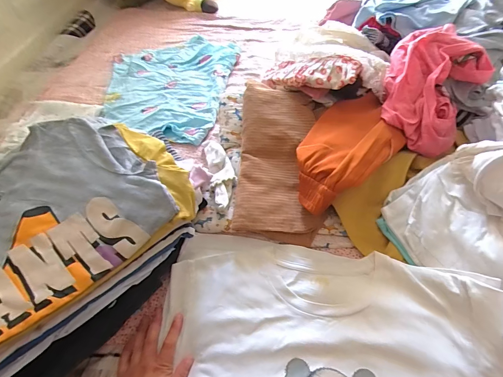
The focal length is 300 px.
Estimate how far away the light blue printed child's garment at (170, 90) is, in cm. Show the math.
Edge pixels: (113, 63), (220, 97)
True size ≈ 29.4 cm
Apparent size = √((220 - 113)² + (97 - 63)²) = 112 px
Distance from the camera = focal length × true size / apparent size = 300 × 29.4 / 112 = 78.8 cm
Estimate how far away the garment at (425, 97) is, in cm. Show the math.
Edge pixels: (470, 40), (408, 148)
True size ≈ 23.1 cm
Apparent size = √((470 - 408)² + (148 - 40)²) = 125 px
Distance from the camera = focal length × true size / apparent size = 300 × 23.1 / 125 = 55.4 cm
